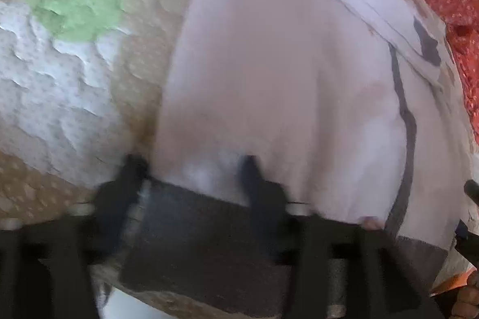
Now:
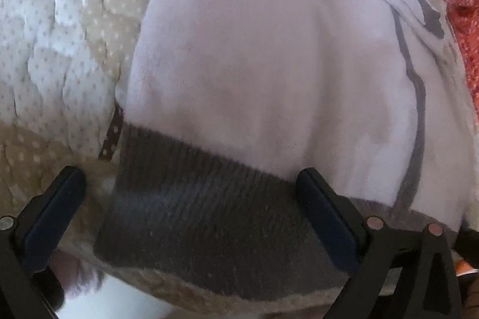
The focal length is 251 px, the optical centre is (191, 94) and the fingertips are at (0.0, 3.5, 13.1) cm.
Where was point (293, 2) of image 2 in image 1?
[296, 57]
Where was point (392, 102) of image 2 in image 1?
[383, 144]
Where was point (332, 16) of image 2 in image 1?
[331, 65]
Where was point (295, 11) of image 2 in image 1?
[298, 66]
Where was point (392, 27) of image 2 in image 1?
[388, 66]
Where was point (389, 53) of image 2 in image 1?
[384, 95]
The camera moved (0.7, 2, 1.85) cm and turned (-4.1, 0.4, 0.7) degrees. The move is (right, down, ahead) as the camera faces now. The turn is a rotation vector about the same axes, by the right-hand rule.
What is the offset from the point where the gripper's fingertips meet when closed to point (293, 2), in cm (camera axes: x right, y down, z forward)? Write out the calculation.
Match in image 1: (296, 57)
Lens distortion: too large to triangulate
Depth ≈ 14.0 cm
Right of the camera ≈ 6.4 cm
Down from the camera ≈ -5.8 cm
Offset = (right, down, depth) - fingertips = (6.4, -5.8, 14.0) - (0.0, 3.5, 13.1) = (6.4, -9.3, 0.9) cm
Between the fingers? no
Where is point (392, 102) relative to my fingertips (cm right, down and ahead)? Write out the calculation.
Match in image 1: (383, 144)
Lens distortion: too large to triangulate
Depth ≈ 13.9 cm
Right of the camera ≈ 14.7 cm
Down from the camera ≈ 0.6 cm
Offset = (right, down, depth) - fingertips = (14.7, 0.6, 13.9) - (0.0, 3.5, 13.1) = (14.7, -2.9, 0.8) cm
Between the fingers? no
